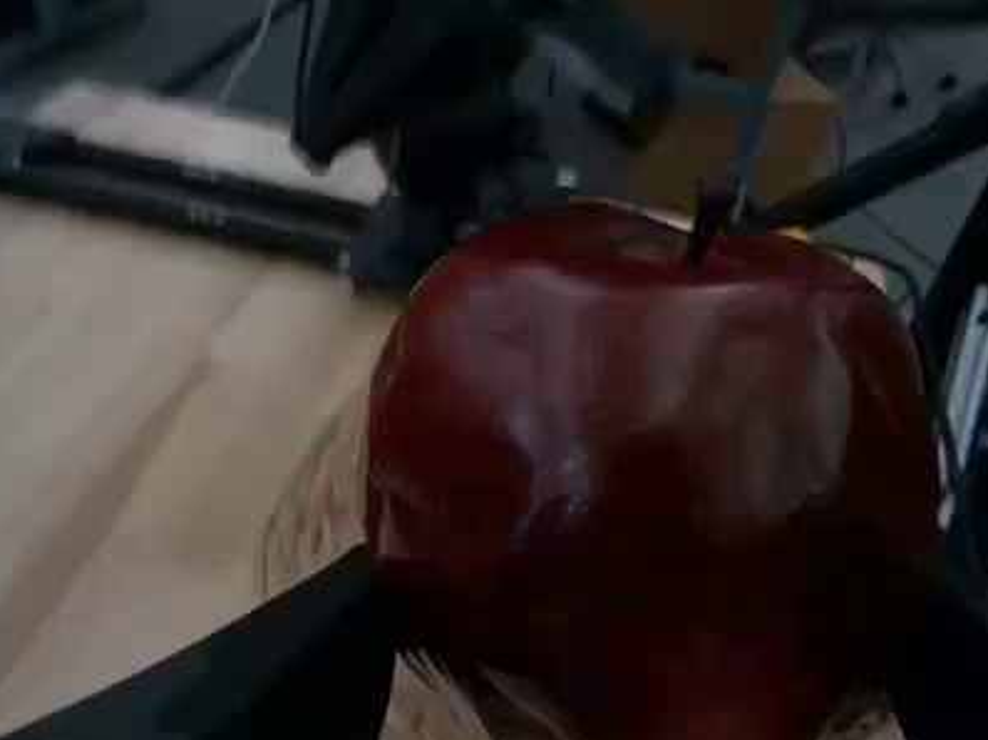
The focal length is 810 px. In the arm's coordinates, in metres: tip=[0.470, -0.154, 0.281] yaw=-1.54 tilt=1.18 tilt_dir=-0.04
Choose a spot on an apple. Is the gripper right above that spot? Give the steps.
Apple: pixel (649, 505)
Spot straight below the gripper: (648, 592)
Gap right in the picture ~ -0.007 m
Gap up in the picture ~ -0.014 m (measured in the arm's xy plane; from this camera angle, the point appears above the landing spot)
Picture right, in the arm's axes = (cos(yaw), sin(yaw)) = (cos(-1.54), sin(-1.54)) = (0.031, -1.000)
Picture up, in the arm's axes = (-sin(yaw), cos(yaw)) = (1.000, 0.031)
Move = gap right * picture right + gap up * picture up = -0.007 * (0.031, -1.000) + (-0.014) * (1.000, 0.031) = (-0.014, 0.007) m
Target = tip + move = (0.470, -0.154) + (-0.014, 0.007) = (0.456, -0.147) m
Distance to move = sqrt((-0.014)**2 + 0.007**2) = 0.016 m
Lined up (within 0.02 m)? 0.016 < 0.02, so yes
